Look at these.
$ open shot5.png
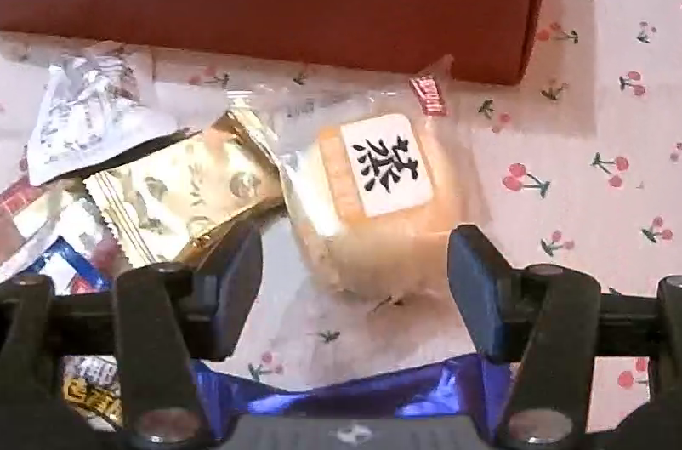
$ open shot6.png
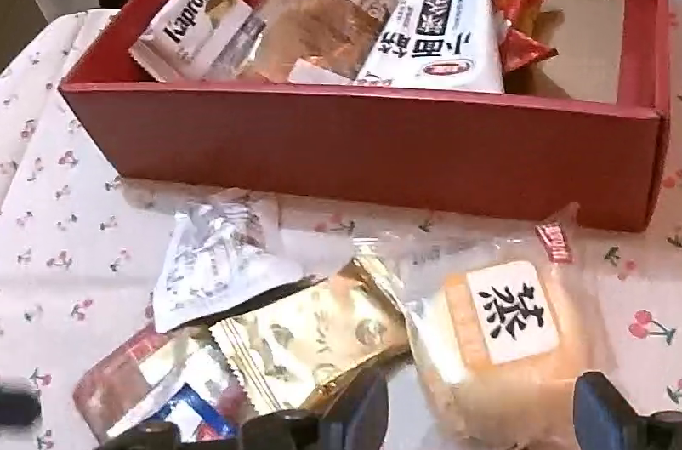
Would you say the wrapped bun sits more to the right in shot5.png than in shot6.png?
No

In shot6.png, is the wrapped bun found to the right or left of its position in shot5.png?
Right

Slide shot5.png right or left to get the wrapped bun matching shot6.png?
Right

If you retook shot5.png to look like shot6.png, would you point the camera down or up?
Up

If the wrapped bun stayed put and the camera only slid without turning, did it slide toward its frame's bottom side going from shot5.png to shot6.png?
No

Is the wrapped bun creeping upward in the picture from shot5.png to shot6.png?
No

